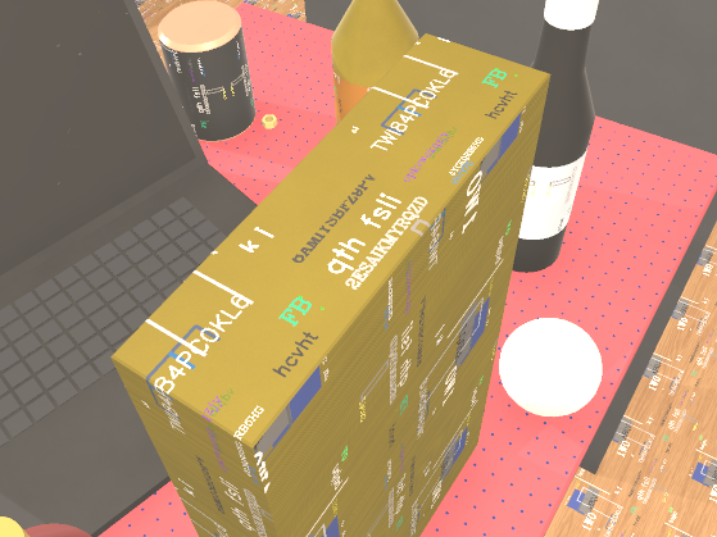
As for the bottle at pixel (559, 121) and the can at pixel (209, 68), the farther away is the can.
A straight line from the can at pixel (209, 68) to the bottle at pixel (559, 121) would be 31.2 centimeters long.
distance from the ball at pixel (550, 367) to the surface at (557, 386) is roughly 1.3 centimeters
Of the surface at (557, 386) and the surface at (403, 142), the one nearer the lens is the surface at (403, 142).
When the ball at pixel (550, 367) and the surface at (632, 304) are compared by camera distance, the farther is the surface at (632, 304).
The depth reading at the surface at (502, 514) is 52.4 centimeters.
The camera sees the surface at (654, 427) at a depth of 152.1 centimeters.
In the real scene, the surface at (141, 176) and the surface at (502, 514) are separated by 40.4 centimeters, point to point.
